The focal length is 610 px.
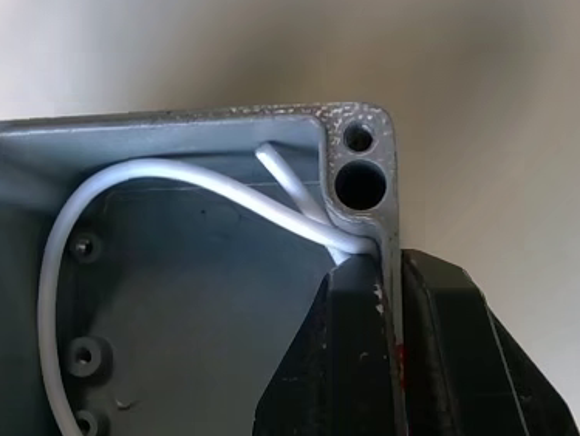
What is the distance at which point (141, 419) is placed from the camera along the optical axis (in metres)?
0.114

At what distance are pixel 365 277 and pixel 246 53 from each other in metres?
0.077

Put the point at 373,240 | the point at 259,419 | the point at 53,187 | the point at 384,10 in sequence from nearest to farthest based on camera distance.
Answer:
the point at 259,419, the point at 373,240, the point at 53,187, the point at 384,10

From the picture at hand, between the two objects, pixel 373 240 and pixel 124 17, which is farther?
pixel 124 17

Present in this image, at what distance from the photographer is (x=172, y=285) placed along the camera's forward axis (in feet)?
0.378

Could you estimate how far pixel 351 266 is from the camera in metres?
0.087

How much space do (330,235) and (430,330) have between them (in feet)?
0.079

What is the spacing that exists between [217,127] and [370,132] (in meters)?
0.023

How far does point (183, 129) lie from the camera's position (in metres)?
0.093

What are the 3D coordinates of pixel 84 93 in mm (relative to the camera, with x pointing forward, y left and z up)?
(147, 48, 29)

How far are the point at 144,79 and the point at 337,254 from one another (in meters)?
0.077

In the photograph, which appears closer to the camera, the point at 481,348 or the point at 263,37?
the point at 481,348

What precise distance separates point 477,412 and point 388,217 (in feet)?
0.105

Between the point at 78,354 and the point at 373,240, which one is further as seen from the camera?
the point at 78,354

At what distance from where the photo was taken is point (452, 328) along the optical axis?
0.071 metres

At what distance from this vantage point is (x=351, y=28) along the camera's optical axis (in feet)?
0.455

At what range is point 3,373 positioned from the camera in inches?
3.98

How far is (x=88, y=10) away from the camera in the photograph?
0.152 metres

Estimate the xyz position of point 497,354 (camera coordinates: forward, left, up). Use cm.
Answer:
(6.7, -2.4, -1.6)

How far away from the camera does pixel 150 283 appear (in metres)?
0.116

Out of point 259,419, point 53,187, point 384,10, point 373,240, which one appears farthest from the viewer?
point 384,10

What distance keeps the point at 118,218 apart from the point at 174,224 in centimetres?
1.1

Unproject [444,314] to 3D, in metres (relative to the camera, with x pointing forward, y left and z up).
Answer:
(0.073, -0.019, -0.012)
